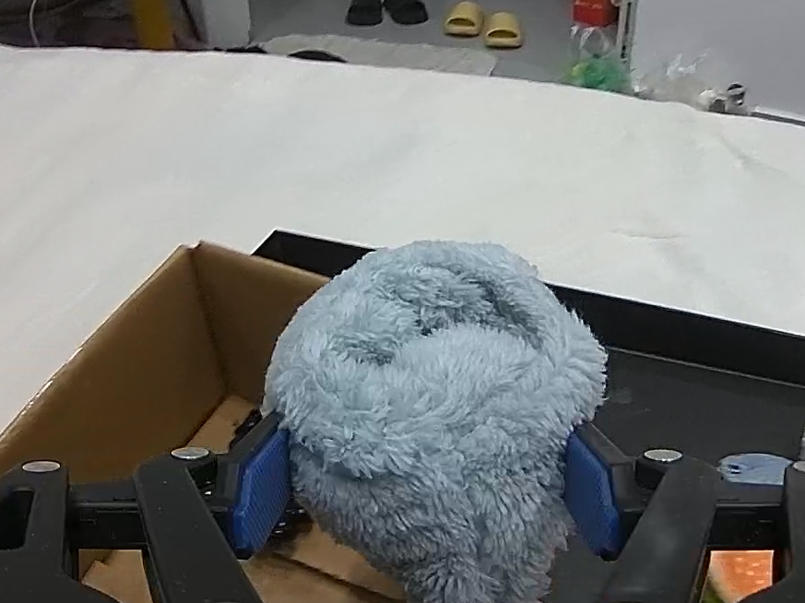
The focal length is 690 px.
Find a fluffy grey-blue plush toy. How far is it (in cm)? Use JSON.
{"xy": [433, 383], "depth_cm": 12.7}
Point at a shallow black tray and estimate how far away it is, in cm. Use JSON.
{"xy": [704, 387], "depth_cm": 30.4}
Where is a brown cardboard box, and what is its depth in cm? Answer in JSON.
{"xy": [171, 371], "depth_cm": 26.1}
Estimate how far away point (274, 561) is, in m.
0.239
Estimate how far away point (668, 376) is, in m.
0.310
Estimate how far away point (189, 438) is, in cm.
27.9
